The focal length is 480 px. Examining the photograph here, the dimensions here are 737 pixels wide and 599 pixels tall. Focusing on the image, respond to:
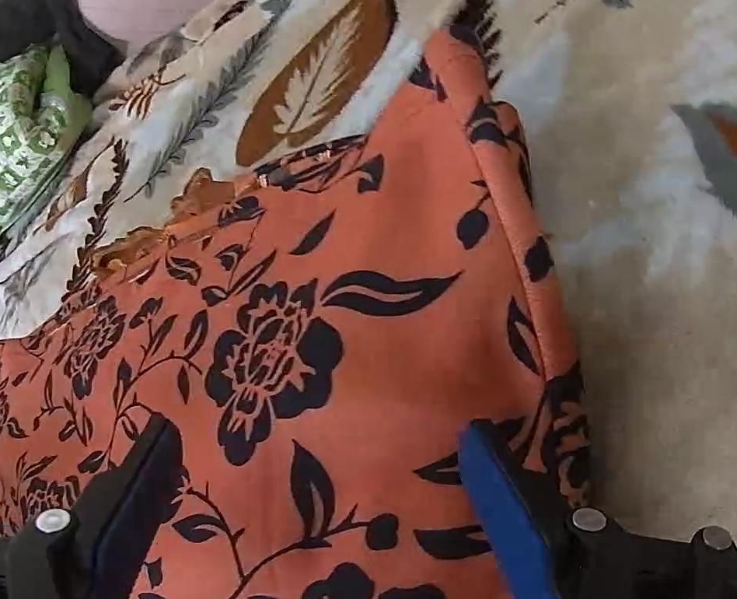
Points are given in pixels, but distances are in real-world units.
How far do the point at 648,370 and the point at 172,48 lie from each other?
59.6 centimetres

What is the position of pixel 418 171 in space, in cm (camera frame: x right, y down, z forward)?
(1.9, -4.8, 17.5)

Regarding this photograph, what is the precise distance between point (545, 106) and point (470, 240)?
87 mm

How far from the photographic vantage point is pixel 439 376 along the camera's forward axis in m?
0.138

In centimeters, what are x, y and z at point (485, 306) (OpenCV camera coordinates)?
(3.4, 0.2, 13.8)

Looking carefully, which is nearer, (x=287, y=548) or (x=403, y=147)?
(x=287, y=548)

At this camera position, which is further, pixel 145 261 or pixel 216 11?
pixel 216 11

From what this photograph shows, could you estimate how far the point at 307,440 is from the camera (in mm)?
154

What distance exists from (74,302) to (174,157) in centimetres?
15.3

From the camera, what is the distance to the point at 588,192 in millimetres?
160

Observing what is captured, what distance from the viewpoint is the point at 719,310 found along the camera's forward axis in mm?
117

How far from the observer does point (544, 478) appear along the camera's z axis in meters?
0.089

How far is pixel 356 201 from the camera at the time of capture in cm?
19.2

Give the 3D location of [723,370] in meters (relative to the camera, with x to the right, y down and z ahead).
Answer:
(0.105, 0.021, 0.111)

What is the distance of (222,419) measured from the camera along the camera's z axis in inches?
7.12

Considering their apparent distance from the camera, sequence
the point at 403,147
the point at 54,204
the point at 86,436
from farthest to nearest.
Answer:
the point at 54,204
the point at 86,436
the point at 403,147

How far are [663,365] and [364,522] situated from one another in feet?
0.328

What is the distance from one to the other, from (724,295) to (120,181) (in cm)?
49.6

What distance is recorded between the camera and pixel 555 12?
0.660ft

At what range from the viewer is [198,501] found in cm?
16.8

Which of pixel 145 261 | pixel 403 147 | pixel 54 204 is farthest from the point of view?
pixel 54 204

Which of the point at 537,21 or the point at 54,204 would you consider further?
the point at 54,204
